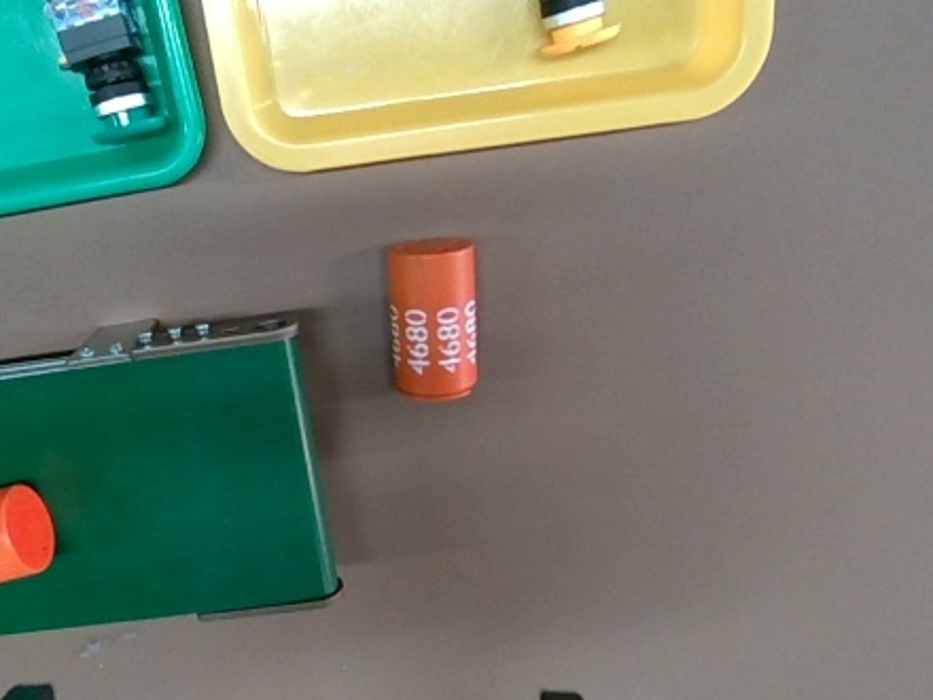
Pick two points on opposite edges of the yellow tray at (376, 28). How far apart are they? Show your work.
Physical span ≈ 26.4 cm
Edge pixels: (210, 36), (770, 36)
Span in pixels = 770 − 210 = 560 px
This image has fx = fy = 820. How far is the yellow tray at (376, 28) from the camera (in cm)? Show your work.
Depth = focal length × physical span / span in pixels = 820 × 26.4 / 560 = 38.7 cm
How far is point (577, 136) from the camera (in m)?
0.428
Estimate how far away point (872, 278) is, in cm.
45.5
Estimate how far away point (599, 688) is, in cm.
56.6
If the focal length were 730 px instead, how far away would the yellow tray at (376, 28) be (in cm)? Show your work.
Depth = focal length × physical span / span in pixels = 730 × 26.4 / 560 = 34.4 cm
